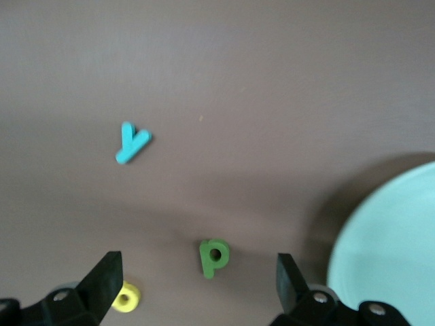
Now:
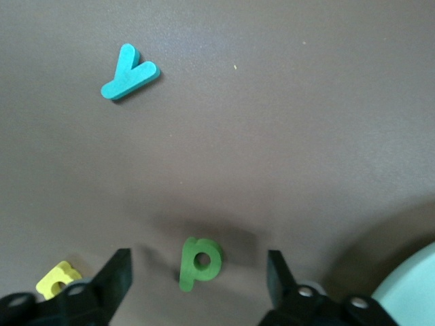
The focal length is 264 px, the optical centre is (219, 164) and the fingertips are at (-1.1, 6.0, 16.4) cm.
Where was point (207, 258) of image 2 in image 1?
[218, 252]
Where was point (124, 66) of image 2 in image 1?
[126, 137]
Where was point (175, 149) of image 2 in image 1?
[175, 183]
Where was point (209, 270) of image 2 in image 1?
[222, 260]
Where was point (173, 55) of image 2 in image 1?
[158, 122]
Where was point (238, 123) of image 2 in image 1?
[214, 154]
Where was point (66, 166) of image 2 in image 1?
[105, 213]
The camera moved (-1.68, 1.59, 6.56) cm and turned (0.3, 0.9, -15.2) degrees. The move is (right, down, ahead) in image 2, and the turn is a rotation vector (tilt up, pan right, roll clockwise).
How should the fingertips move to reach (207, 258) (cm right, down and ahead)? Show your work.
In image 1: (218, 252)
Lens distortion: small
Without the rotation = (218, 252) rotated by (-0.3, -0.9, 15.2) degrees = (191, 250)
Parallax in x = 191 - 207 = -16 px
Pixels from centre = 191 - 219 = -28 px
Depth = (focal length · move right - pixels from centre · move ahead) / parallax = (264 · (-1.68) - (-28) · 6.56) / (-16) = (-443.52 - (-183.68)) / (-16) = -259.84 / (-16) = 16.2 cm
Right of the camera = (x - centre x) · depth / focal length = (207 - 219) · 16.2 / 264 = -0.7 cm
Down from the camera = (y - centre y) · depth / focal length = (258 - 164) · 16.2 / 264 = 5.8 cm
Offset = (right, down, depth) - fingertips = (-0.7, 5.8, 16.2) - (-1.1, 6.0, 16.4) = (0.4, -0.2, -0.2) cm
Would the fingertips close on that exact spot? yes
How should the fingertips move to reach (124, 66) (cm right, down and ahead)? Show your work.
In image 1: (126, 137)
Lens distortion: small
Without the rotation = (126, 137) rotated by (-0.3, -0.9, 15.2) degrees = (132, 114)
Parallax in y = 114 - 66 = 48 px
Pixels from centre = 114 - 164 = -50 px
Depth = (focal length · move down - pixels from centre · move ahead) / parallax = (264 · 1.59 - (-50) · 6.56) / 48 = (419.76 - (-328)) / 48 = 747.76 / 48 = 15.6 cm
Right of the camera = (x - centre x) · depth / focal length = (124 - 219) · 15.6 / 264 = -5.6 cm
Down from the camera = (y - centre y) · depth / focal length = (66 - 164) · 15.6 / 264 = -5.8 cm
Offset = (right, down, depth) - fingertips = (-5.6, -5.8, 15.6) - (-1.1, 6.0, 16.4) = (-4.5, -11.8, -0.8) cm
Would the fingertips close on that exact spot? no
